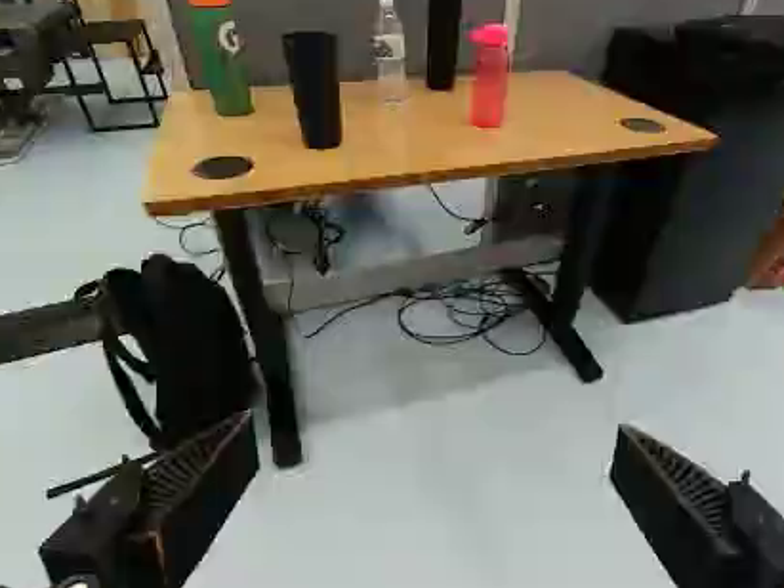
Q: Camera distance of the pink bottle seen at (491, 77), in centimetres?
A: 91.0 centimetres
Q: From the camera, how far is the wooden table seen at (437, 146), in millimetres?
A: 900 millimetres
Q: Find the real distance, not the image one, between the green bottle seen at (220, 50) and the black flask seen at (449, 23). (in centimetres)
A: 52.3 centimetres
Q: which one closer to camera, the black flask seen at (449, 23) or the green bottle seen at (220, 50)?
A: the green bottle
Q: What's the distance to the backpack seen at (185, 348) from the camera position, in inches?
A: 42.3 inches
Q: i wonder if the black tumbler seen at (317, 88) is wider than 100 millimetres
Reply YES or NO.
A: NO
